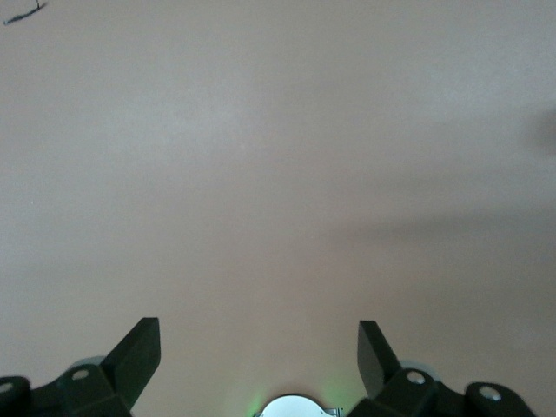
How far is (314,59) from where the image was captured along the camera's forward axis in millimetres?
578

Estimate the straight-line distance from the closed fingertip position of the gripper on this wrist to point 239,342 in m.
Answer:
0.574

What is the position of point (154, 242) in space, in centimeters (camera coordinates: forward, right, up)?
(65.9, -24.8, -6.0)

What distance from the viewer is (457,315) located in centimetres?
65.8

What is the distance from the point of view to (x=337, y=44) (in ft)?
1.874

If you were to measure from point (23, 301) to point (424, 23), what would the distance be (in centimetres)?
93.7

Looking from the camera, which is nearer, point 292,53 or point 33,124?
point 292,53

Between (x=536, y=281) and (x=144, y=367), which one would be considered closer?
(x=144, y=367)

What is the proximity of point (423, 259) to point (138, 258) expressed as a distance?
555mm

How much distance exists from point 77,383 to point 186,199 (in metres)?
0.557

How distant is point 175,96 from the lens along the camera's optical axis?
0.601 metres

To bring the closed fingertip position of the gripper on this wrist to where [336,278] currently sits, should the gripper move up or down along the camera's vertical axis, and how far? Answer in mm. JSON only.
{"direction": "down", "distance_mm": 66}

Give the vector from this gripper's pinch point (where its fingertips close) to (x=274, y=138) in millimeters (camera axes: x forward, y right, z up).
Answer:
(443, 0, 195)

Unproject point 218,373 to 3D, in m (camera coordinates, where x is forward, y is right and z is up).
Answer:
(0.712, -0.132, -0.342)

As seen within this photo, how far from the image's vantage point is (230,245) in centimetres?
65.2

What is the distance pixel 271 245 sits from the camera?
2.125ft

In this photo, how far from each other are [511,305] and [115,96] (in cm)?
84.4

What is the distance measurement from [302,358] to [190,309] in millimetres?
252

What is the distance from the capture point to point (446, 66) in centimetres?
56.8

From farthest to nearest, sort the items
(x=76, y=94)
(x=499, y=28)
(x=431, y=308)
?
(x=431, y=308) → (x=76, y=94) → (x=499, y=28)

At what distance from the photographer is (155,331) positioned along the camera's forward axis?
0.147 metres

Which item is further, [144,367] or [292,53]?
[292,53]

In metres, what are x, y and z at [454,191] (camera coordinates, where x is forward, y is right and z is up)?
(0.609, 0.317, 0.038)

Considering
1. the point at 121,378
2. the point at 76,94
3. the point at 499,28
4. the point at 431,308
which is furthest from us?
the point at 431,308

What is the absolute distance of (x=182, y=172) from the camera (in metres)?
0.628

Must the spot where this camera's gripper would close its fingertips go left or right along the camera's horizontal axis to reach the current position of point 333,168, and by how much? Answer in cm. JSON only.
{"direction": "right", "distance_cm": 10.6}

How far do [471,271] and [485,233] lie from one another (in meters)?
0.078
